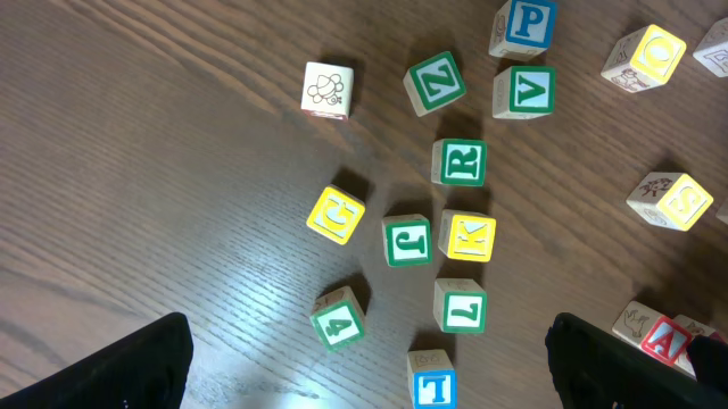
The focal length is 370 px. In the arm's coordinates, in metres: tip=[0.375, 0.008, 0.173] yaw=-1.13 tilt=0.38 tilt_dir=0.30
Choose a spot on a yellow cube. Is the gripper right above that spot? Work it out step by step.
Yellow cube: pixel (337, 214)
Going straight down, the gripper lands at: (351, 237)
Gap right in the picture ≈ -0.010 m
Gap up in the picture ≈ 0.015 m
Picture right, in the arm's axes = (cos(yaw), sin(yaw)) = (cos(-1.13), sin(-1.13)) = (0.427, -0.904)
Picture up, in the arm's axes = (-sin(yaw), cos(yaw)) = (0.904, 0.427)
Move = gap right × picture right + gap up × picture up = -0.010 × (0.427, -0.904) + 0.015 × (0.904, 0.427) = (0.009, 0.015) m
Goal = tip + move = (0.375, 0.008) + (0.009, 0.015) = (0.384, 0.023) m
Distance to move = √(0.009² + 0.015²) = 0.017 m
Lined up (within 0.02 m)? 0.017 < 0.02, so yes
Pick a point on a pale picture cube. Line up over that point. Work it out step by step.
Pale picture cube: pixel (330, 78)
Going straight down, the gripper lands at: (351, 237)
Gap right in the picture ≈ -0.015 m
Gap up in the picture ≈ 0.102 m
Picture right, in the arm's axes = (cos(yaw), sin(yaw)) = (cos(-1.13), sin(-1.13)) = (0.427, -0.904)
Picture up, in the arm's axes = (-sin(yaw), cos(yaw)) = (0.904, 0.427)
Move = gap right × picture right + gap up × picture up = -0.015 × (0.427, -0.904) + 0.102 × (0.904, 0.427) = (0.086, 0.057) m
Goal = tip + move = (0.375, 0.008) + (0.086, 0.057) = (0.461, 0.065) m
Distance to move = √(0.086² + 0.057²) = 0.103 m
Lined up to begin with (within 0.02 m)? 0.103 ≥ 0.02, so no
